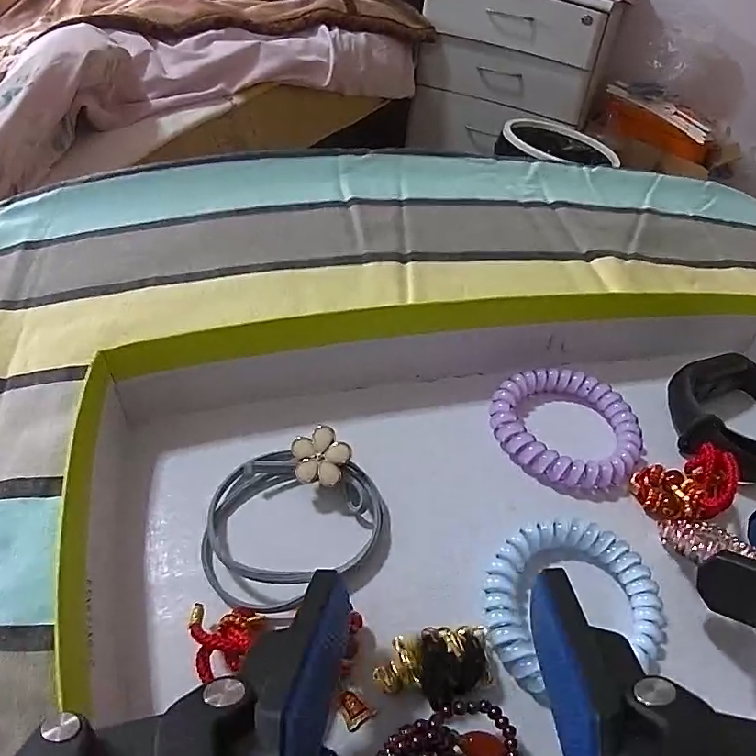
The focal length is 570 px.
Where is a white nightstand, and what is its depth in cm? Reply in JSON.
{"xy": [519, 47], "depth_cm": 96.5}
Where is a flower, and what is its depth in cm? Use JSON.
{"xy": [320, 456], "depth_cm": 15.5}
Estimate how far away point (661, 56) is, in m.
1.158
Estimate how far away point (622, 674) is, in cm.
8.2
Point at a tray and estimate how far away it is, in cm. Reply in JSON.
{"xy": [157, 439], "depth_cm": 16.4}
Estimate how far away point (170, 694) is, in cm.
12.0
